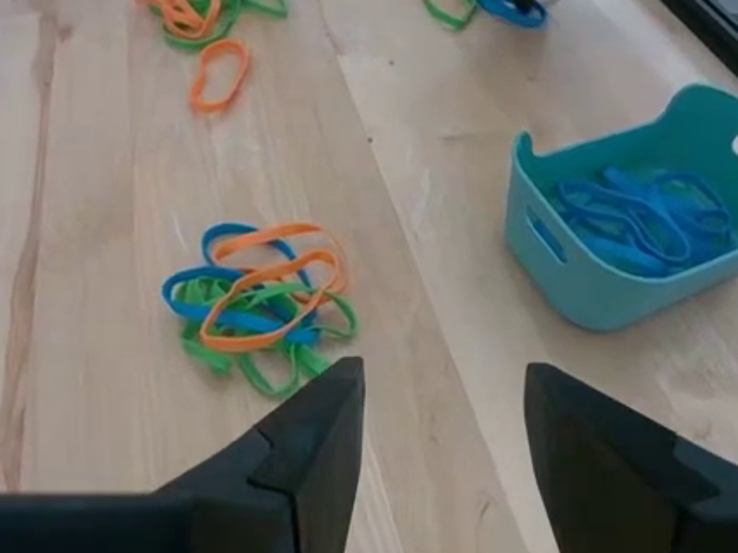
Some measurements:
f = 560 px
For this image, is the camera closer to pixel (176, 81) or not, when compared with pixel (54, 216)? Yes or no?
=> no
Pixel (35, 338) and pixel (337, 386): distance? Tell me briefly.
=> About 228 mm apart.
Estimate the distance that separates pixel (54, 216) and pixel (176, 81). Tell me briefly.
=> Roughly 127 mm.
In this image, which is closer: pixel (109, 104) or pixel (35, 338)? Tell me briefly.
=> Pixel (35, 338) sits closer.
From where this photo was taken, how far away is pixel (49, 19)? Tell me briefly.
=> I'd estimate 412 mm.
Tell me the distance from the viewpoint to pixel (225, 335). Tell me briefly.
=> 250 mm.
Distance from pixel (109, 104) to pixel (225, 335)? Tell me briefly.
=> roughly 201 mm
